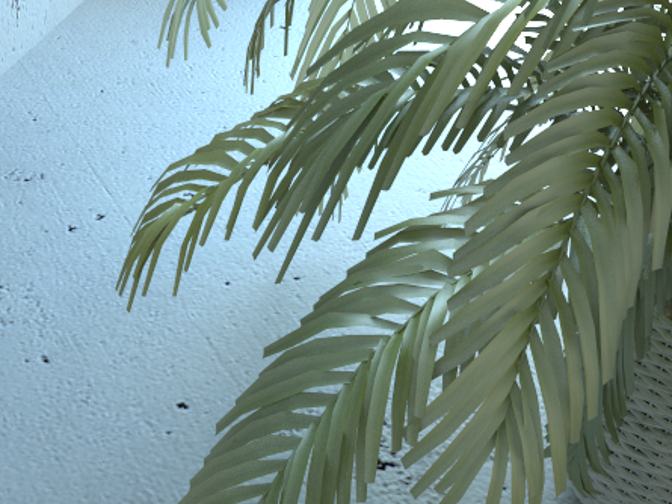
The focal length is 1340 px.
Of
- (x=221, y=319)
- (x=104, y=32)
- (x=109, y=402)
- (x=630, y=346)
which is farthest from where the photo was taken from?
(x=104, y=32)

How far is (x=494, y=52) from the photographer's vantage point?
948mm

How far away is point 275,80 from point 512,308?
4.57 feet

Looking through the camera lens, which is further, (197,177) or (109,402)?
(109,402)

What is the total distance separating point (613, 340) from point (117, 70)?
1.43 m

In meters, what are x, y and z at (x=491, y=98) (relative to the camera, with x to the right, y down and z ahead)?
(0.12, -0.12, 1.09)

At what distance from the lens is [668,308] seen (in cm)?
127

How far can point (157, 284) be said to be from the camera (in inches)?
64.3

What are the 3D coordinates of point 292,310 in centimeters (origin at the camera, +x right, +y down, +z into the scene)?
(-5, 7, 163)

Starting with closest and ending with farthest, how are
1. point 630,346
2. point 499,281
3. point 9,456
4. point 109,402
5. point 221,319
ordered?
point 499,281, point 630,346, point 9,456, point 109,402, point 221,319

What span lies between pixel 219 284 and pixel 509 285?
831 millimetres

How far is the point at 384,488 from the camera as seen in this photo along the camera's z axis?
1383mm

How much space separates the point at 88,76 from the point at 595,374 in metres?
1.41

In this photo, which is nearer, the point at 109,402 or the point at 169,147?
the point at 109,402

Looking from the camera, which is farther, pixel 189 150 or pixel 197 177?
pixel 189 150

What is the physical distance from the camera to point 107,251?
168 centimetres

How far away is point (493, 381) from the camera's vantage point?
2.83ft

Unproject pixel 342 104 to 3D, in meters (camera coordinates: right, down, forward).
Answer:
(0.00, -0.11, 1.01)

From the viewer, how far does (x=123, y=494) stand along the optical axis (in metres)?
1.31

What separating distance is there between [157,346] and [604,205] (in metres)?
0.75

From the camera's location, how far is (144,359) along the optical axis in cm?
150

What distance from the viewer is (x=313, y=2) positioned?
5.03ft
